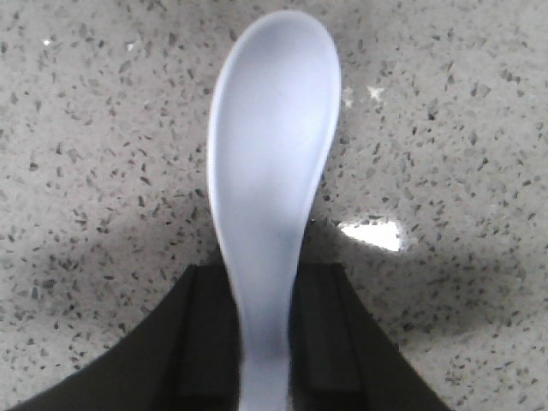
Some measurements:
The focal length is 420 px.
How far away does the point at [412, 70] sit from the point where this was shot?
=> 4.7 in or so.
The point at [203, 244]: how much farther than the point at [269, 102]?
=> It's 0.9 in farther away.
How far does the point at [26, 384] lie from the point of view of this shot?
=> Somewhere near 5.6 in.
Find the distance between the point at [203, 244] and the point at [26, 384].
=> That's roughly 3.1 in.
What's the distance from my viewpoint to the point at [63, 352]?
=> Somewhere near 5.3 in.
